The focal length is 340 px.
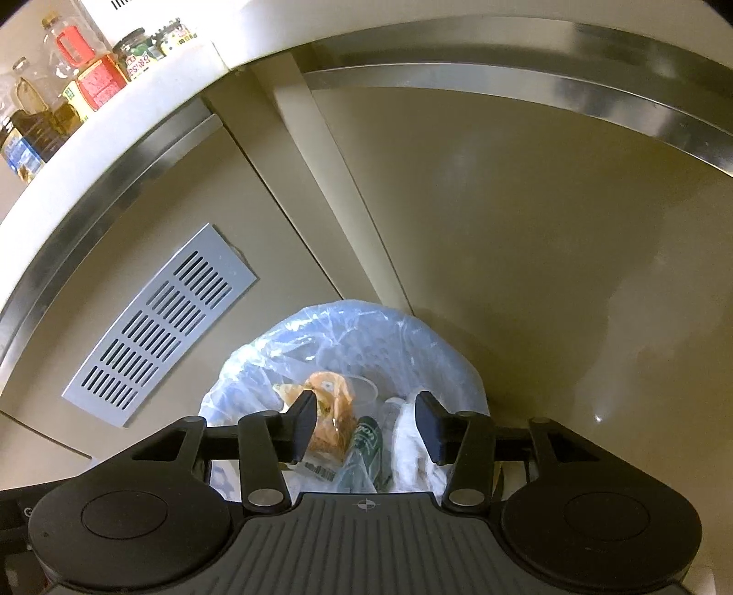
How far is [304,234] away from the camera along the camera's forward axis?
33.7 centimetres

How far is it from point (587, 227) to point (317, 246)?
0.278 metres

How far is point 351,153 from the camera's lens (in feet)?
0.735

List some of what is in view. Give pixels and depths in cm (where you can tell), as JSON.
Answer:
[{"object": "wrapper", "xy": [330, 403], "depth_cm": 27.4}, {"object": "white tissue", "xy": [412, 449]}, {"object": "green bottle", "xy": [366, 444], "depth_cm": 24.5}, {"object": "white worktop", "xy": [137, 114], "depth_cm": 16.6}]

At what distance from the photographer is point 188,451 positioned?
6.9 cm

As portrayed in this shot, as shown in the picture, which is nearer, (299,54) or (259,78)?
(299,54)

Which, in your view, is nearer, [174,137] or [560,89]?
[560,89]

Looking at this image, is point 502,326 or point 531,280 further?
point 502,326

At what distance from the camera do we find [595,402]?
199 mm

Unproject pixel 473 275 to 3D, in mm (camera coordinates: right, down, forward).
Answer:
(77, -26, 227)

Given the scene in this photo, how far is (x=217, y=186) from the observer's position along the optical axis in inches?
10.03

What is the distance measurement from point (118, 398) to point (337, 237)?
290 millimetres

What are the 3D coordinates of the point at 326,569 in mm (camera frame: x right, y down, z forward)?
(-5, 37, 39)

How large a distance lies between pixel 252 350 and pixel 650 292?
0.975 ft

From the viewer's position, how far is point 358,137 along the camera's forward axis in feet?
0.658

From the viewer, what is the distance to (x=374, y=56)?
128 millimetres

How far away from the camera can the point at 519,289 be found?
0.192 m

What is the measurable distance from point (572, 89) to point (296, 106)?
8.11 inches
